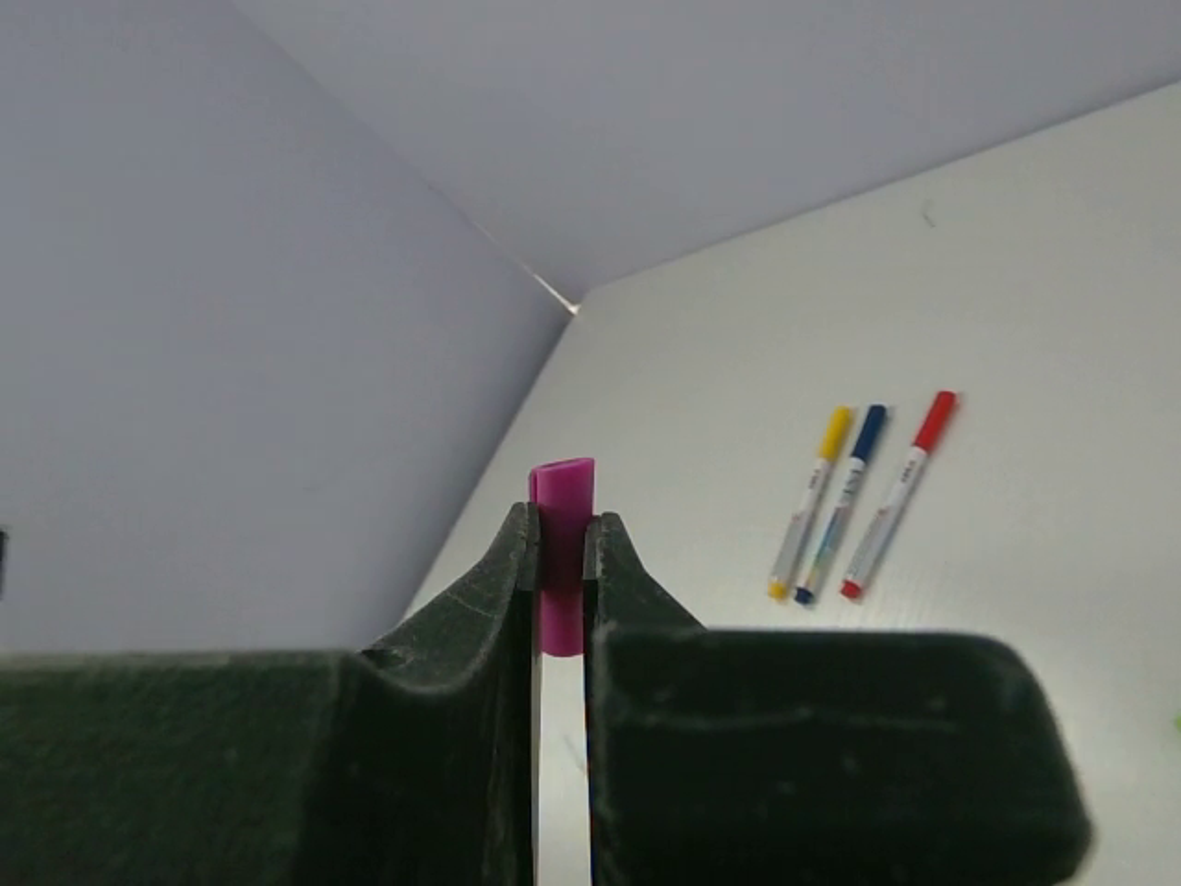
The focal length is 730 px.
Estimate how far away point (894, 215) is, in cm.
59.5
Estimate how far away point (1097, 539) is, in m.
0.34
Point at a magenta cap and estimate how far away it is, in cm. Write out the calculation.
Position in the image: (560, 484)
Edges: (561, 462), (561, 656)
Size in pixels = 656 - 462 = 194 px
True size: about 3.8 cm
Depth = focal length * true size / size in pixels = 730 * 3.8 / 194 = 14.3 cm
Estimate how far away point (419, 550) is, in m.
0.85
